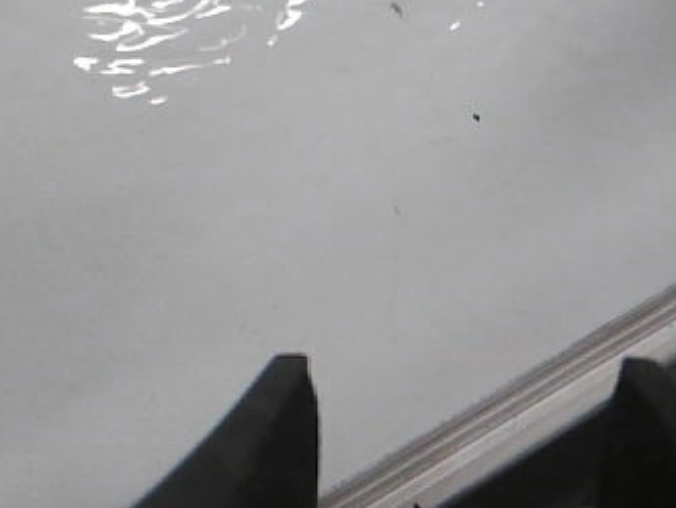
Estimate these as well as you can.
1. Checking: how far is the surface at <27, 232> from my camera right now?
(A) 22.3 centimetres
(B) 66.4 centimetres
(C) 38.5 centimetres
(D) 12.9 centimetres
(A) 22.3 centimetres
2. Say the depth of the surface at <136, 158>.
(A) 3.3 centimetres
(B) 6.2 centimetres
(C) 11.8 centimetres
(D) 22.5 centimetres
(D) 22.5 centimetres
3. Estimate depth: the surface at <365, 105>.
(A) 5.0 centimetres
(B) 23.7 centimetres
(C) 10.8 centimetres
(B) 23.7 centimetres
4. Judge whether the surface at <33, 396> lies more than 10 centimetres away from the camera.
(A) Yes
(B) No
(A) Yes
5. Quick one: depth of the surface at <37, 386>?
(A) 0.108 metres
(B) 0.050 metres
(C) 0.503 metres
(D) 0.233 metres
(D) 0.233 metres
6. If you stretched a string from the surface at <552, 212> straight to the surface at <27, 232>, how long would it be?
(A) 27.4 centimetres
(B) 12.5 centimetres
(B) 12.5 centimetres
